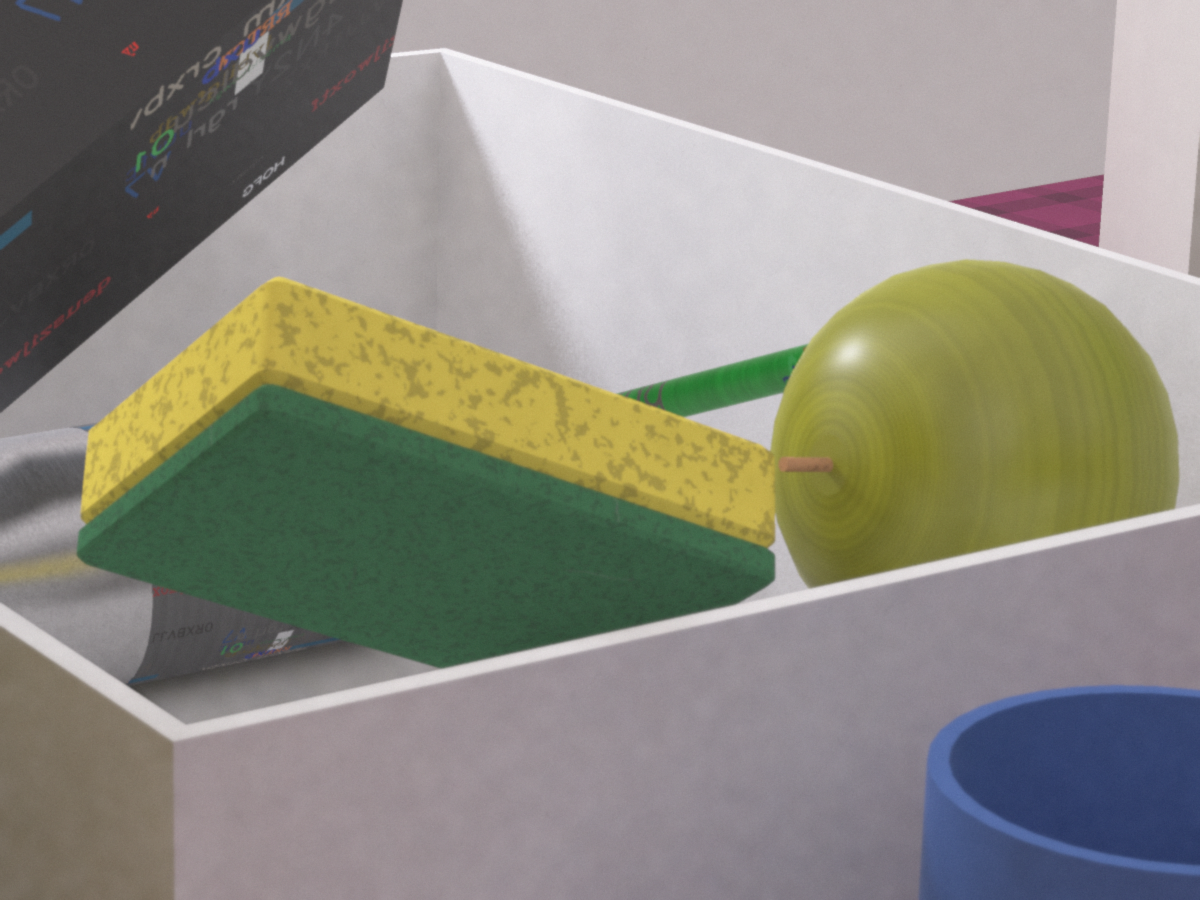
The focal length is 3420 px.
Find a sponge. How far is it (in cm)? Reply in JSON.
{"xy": [417, 488], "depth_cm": 54.0}
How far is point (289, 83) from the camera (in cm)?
75.0
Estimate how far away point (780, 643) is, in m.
0.51
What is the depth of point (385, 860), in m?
0.47
